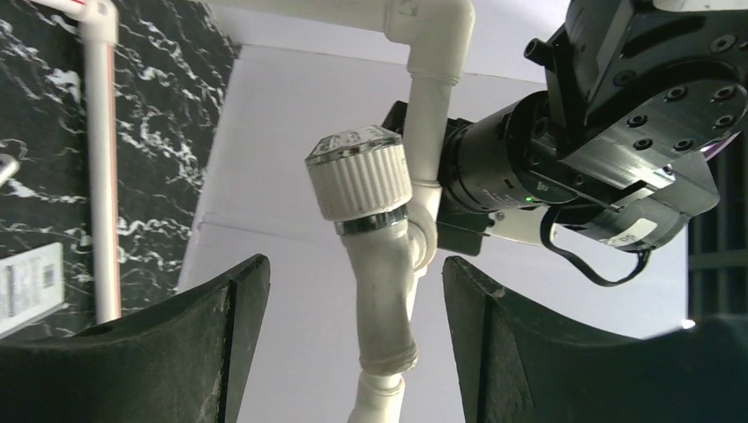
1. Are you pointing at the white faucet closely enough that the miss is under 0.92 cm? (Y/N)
N.
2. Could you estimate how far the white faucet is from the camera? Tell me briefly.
About 13.7 cm from the camera.
